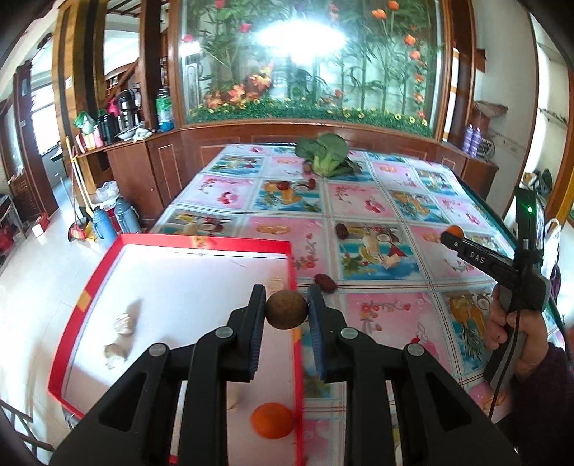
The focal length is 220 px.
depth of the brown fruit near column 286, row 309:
107 mm
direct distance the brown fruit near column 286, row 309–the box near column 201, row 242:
205 mm
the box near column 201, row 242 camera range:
277 mm
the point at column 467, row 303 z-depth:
226 mm
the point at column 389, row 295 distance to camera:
250 mm
